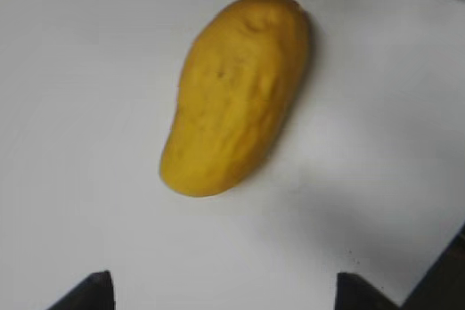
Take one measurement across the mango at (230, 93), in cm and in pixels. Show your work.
True span ~ 6.4 cm
Endpoints: (181, 73), (286, 117)
Span in the image = sqrt((286 - 181)**2 + (117 - 73)**2) = 114 px
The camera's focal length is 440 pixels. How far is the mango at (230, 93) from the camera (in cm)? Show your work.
Depth = focal length * true span / span in the image = 440 * 6.4 / 114 = 24.7 cm
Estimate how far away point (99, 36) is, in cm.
30.3
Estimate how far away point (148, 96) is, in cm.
29.8
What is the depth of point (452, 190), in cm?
25.4
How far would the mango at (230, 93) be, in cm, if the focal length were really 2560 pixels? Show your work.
Depth = focal length * true span / span in the image = 2560 * 6.4 / 114 = 143.7 cm
